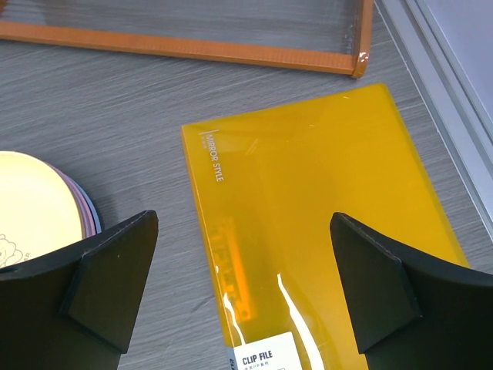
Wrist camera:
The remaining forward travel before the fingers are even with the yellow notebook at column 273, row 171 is 12.5 cm.
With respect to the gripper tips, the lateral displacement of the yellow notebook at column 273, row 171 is 2.8 cm to the right.
